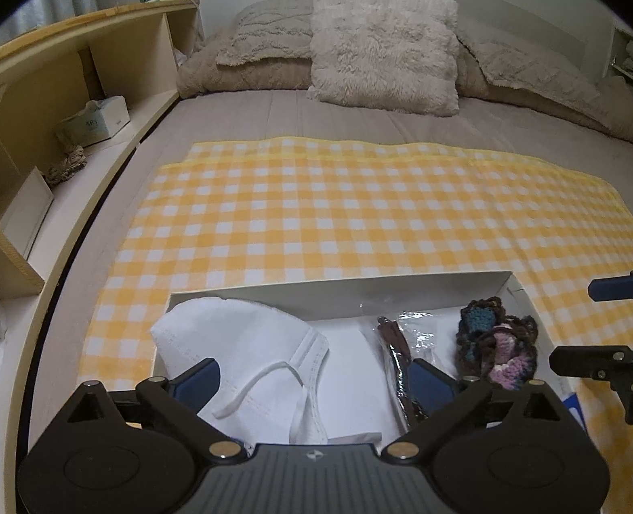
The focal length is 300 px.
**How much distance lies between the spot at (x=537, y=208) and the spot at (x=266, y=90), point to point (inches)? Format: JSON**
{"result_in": 26.6}

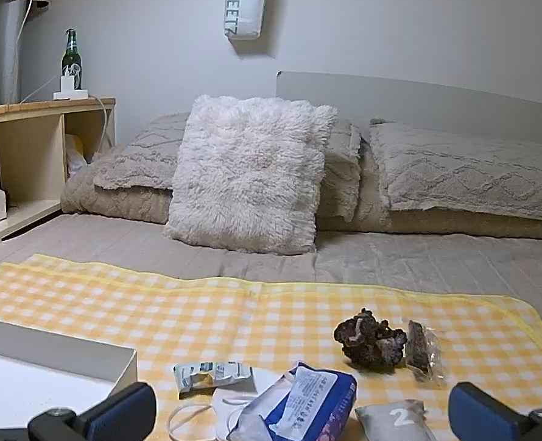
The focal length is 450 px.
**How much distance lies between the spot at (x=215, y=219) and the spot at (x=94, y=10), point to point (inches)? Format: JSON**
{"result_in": 39.4}

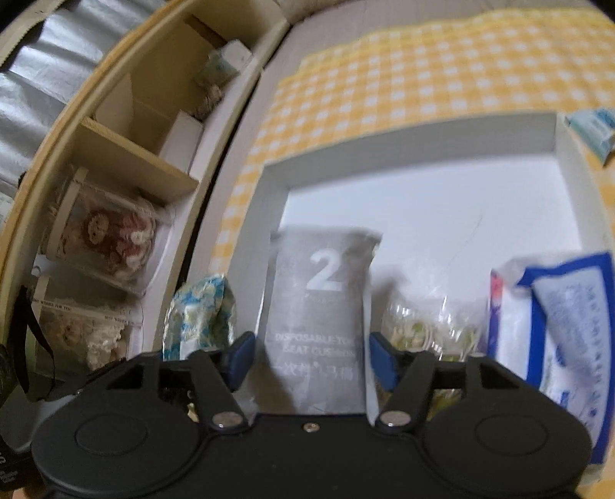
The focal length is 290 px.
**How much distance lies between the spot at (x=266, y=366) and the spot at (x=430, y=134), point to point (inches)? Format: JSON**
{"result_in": 9.0}

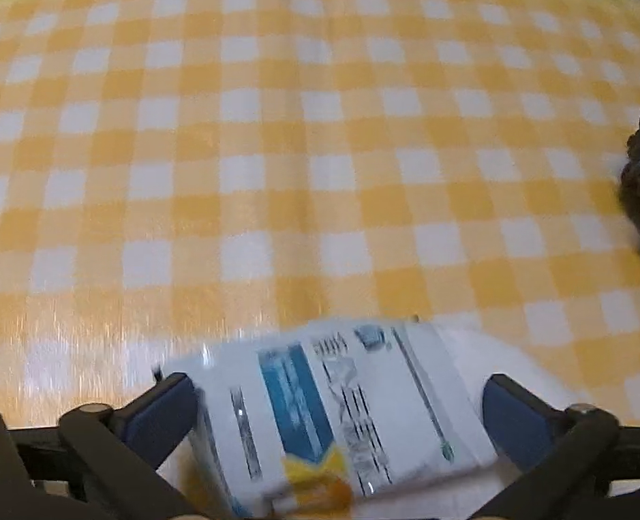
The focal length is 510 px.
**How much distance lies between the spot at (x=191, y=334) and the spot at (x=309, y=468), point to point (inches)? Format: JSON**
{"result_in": 2.6}

